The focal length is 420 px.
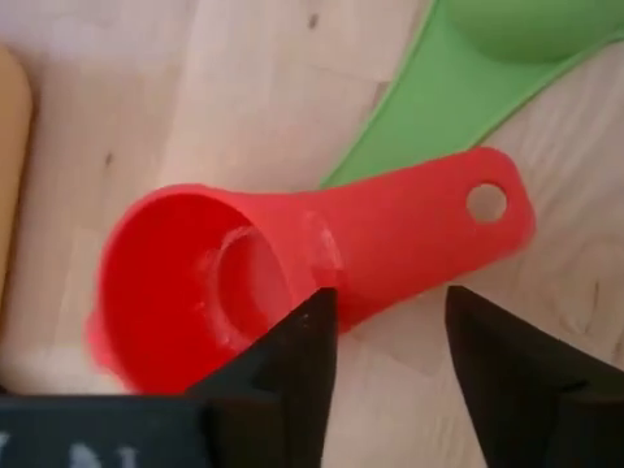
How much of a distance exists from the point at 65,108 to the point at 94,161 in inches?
1.26

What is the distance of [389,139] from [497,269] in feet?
0.184

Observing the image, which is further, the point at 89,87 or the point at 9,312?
the point at 9,312

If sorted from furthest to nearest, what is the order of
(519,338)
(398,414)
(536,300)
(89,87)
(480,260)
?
(89,87) → (398,414) → (536,300) → (480,260) → (519,338)

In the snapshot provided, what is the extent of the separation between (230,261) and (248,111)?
6.0cm

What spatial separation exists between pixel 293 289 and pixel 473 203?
2.56 inches

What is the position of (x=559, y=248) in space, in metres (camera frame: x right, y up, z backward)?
(0.077, -0.005, -0.124)

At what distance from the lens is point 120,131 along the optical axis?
0.199 metres

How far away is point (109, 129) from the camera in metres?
0.202

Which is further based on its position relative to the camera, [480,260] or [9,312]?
[9,312]

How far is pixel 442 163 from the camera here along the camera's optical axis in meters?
0.107

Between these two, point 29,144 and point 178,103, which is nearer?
point 178,103

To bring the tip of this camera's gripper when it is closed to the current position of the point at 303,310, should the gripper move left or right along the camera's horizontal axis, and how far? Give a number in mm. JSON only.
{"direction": "left", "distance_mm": 23}

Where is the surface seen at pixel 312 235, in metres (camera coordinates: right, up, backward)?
(0.000, 0.000, -0.104)

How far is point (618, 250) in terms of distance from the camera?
117 millimetres

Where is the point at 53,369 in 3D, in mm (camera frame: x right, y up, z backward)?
(-129, -68, -223)

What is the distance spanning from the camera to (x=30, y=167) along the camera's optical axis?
0.225 meters

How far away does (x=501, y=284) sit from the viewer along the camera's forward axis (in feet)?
0.431

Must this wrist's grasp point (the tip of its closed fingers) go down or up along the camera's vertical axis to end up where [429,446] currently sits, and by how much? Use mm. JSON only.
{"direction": "down", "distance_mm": 54}

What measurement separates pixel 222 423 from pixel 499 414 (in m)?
0.055

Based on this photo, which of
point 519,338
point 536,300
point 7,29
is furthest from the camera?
point 7,29

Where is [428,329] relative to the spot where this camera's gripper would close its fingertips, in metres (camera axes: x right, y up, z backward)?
(0.019, -0.013, -0.034)

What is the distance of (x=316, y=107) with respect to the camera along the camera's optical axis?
158 mm

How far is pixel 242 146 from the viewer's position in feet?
0.564

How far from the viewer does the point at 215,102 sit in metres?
0.177

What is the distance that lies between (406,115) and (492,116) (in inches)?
1.08

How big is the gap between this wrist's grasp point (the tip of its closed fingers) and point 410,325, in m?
0.041
